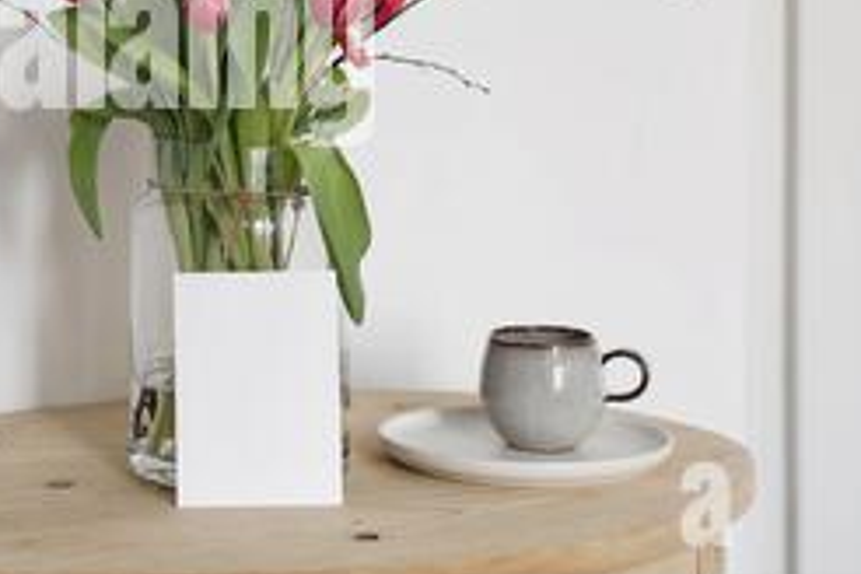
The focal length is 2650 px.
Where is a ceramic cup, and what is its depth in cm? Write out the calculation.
Pixel: (551, 386)
Edge pixels: (481, 390), (649, 379)
Size in pixels = √((649 − 481)² + (390 − 379)²) = 168 px
Real size ≈ 10.6 cm
Depth = focal length × real size / size in pixels = 2650 × 10.6 / 168 = 167.2 cm
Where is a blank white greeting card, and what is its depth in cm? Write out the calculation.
Pixel: (257, 390)
Edge pixels: (253, 274), (260, 505)
Size in pixels = √((260 − 253)² + (505 − 274)²) = 231 px
Real size ≈ 14.0 cm
Depth = focal length × real size / size in pixels = 2650 × 14.0 / 231 = 160.6 cm
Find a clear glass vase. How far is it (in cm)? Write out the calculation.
Pixel: (201, 239)
Edge pixels: (131, 467), (243, 152)
Size in pixels = √((243 − 131)² + (467 − 152)²) = 334 px
Real size ≈ 20.9 cm
Depth = focal length × real size / size in pixels = 2650 × 20.9 / 334 = 165.8 cm
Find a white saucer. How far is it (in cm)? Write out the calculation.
Pixel: (509, 467)
Edge pixels: (383, 442), (666, 456)
Size in pixels = √((666 − 383)² + (456 − 442)²) = 283 px
Real size ≈ 18.2 cm
Depth = focal length × real size / size in pixels = 2650 × 18.2 / 283 = 170.4 cm
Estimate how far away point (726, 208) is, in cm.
213.8
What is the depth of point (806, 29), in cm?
217.2
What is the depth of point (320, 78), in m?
1.674
